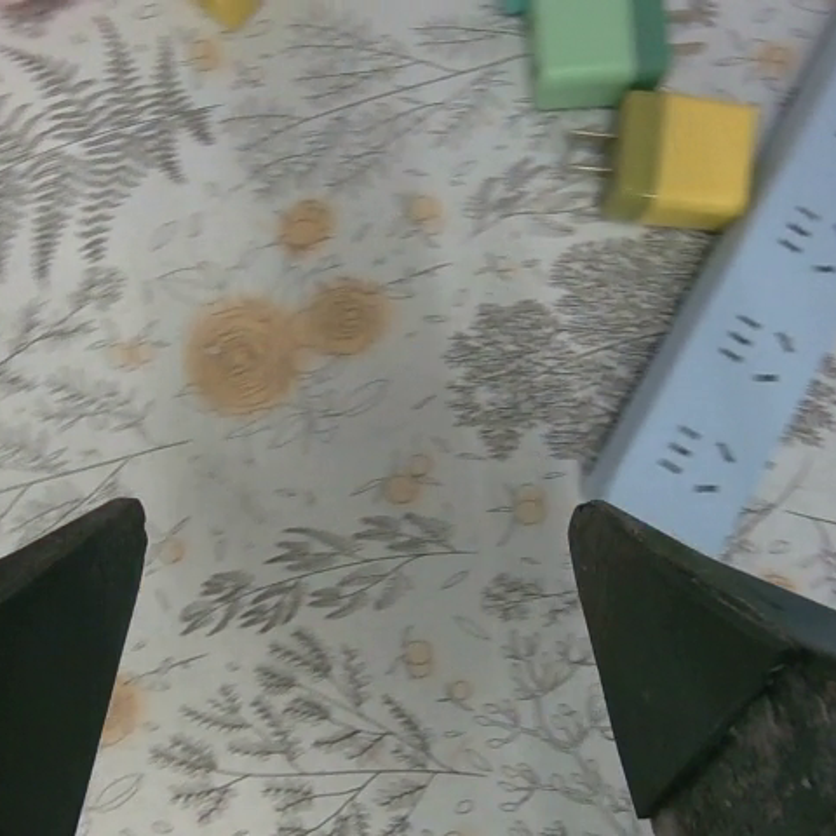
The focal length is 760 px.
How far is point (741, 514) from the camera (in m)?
0.27
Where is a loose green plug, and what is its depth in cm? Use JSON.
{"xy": [596, 47], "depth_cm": 26.1}
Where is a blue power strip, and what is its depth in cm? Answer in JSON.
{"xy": [802, 262], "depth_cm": 25.0}
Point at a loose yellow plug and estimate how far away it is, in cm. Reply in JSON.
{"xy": [681, 157], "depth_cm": 25.7}
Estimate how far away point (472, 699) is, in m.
0.27
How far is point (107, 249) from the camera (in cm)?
29.2
